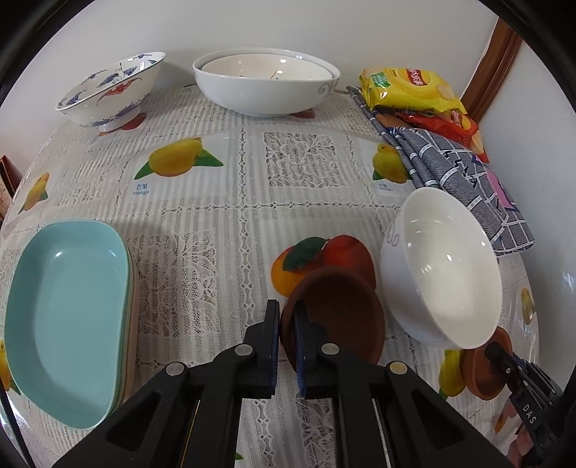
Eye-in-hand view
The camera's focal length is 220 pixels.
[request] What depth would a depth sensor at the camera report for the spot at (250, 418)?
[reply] The spot at (250, 418) sits about 111 mm away.
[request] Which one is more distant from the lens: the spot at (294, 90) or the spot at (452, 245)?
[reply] The spot at (294, 90).
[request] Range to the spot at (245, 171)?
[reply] The camera is 197 mm from the spot at (245, 171).
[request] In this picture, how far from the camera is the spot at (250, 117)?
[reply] That's 247 mm.
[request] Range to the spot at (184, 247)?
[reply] Roughly 155 mm from the viewpoint.
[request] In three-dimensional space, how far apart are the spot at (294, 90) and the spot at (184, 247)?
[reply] 190 mm
